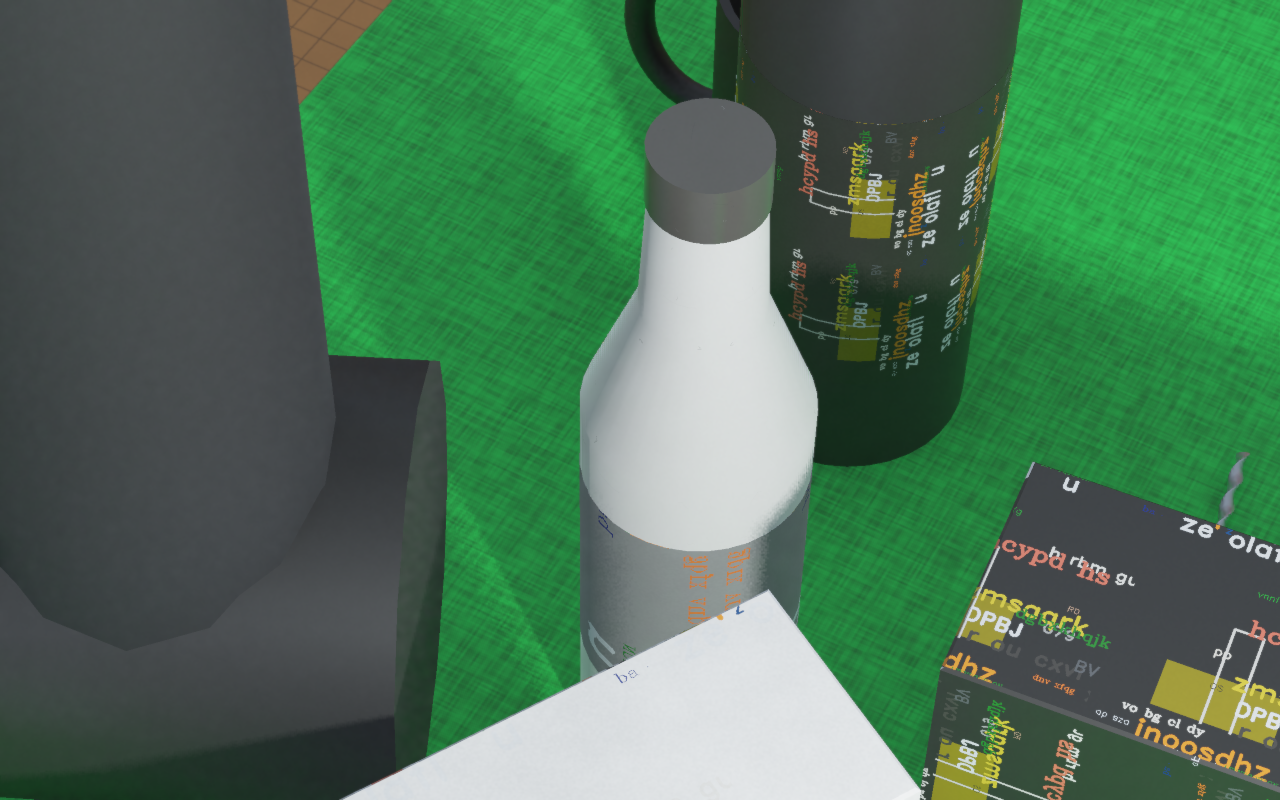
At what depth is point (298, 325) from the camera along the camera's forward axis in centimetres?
57.0

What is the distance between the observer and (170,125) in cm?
49.8

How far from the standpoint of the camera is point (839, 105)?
2.613 ft

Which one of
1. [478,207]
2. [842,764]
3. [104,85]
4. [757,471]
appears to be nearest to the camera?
[104,85]

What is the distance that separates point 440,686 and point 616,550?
4.67 inches

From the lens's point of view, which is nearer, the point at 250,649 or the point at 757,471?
the point at 250,649

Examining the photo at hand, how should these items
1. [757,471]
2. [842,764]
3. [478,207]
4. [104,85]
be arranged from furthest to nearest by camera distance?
[478,207] > [757,471] > [842,764] > [104,85]

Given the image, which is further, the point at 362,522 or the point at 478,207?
the point at 478,207

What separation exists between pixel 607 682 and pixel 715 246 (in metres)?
0.126

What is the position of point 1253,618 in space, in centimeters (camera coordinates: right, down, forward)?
(13.3, 4.7, 64.8)

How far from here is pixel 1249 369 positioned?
0.942m

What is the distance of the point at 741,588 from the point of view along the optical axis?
770 millimetres

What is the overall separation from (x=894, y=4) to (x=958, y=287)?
0.412ft

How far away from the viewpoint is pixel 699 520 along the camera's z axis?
0.744m

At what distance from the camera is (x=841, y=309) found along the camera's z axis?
2.818ft

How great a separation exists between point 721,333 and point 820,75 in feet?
0.363

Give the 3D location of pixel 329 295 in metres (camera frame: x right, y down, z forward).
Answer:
(-0.099, -0.033, 0.956)

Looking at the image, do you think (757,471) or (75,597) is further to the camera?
(757,471)

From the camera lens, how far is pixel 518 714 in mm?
600

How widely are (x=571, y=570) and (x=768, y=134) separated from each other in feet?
0.786

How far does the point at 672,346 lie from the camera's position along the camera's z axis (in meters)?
0.715

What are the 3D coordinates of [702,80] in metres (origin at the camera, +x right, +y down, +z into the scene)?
(0.021, -0.109, 1.019)

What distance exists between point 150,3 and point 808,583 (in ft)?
1.472
